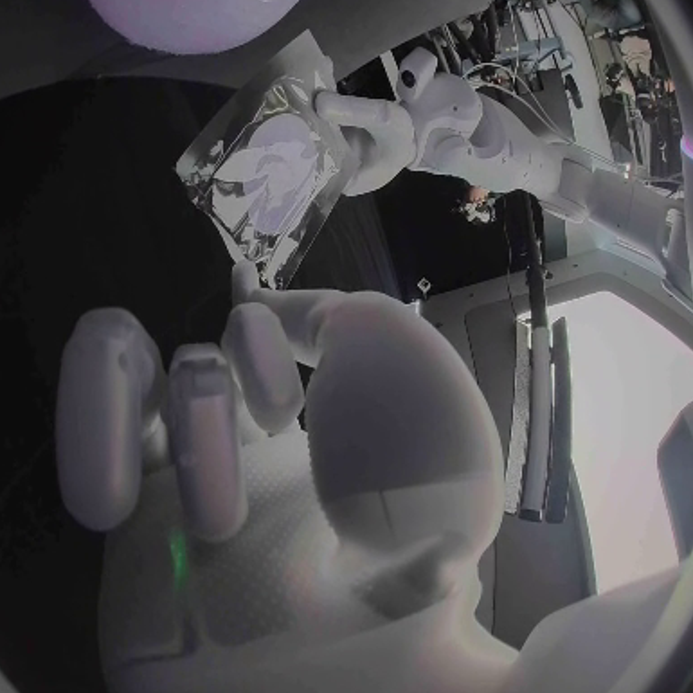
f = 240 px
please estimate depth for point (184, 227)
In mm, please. 545mm
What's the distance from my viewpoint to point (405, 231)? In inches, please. 107.5in
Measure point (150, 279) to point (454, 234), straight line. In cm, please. 290.7cm
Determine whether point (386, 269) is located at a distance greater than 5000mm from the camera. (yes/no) No
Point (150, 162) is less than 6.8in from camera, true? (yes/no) No
